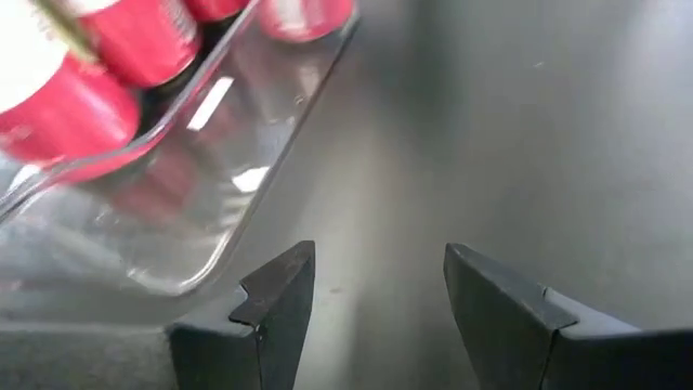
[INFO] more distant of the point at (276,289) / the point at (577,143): point at (577,143)
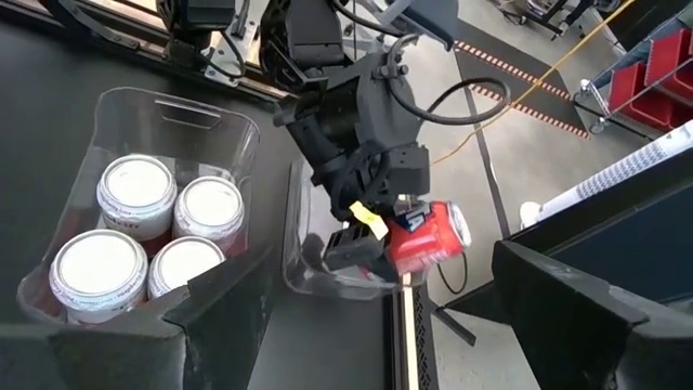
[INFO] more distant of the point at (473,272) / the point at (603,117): point at (603,117)
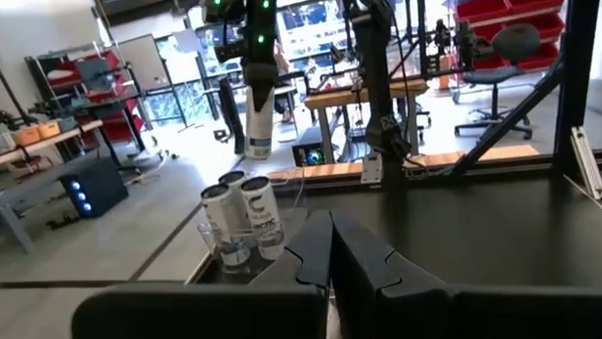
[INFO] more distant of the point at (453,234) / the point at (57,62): point at (57,62)
